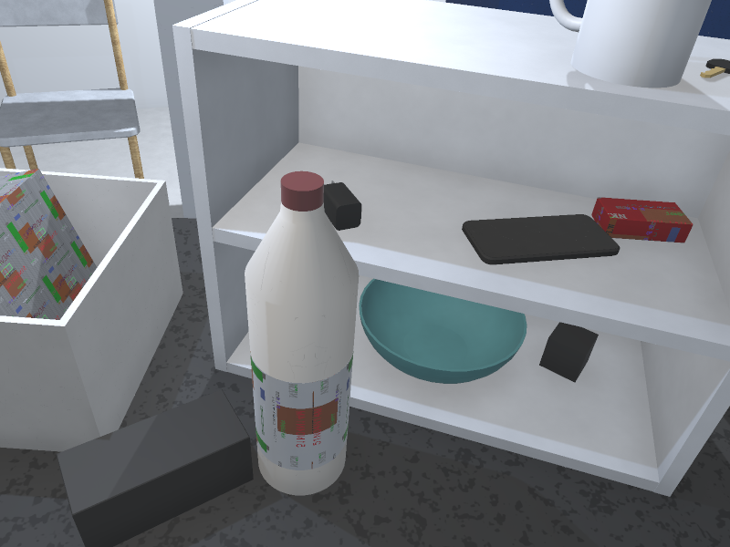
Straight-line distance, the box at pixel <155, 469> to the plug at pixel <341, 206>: 28.4cm.
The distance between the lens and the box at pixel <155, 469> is 48.6cm.
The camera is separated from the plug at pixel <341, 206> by 54.9cm.
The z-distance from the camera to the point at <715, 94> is 39.7cm.
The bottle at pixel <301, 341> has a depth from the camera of 43.1cm.
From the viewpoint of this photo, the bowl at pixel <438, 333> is 72.0cm away.
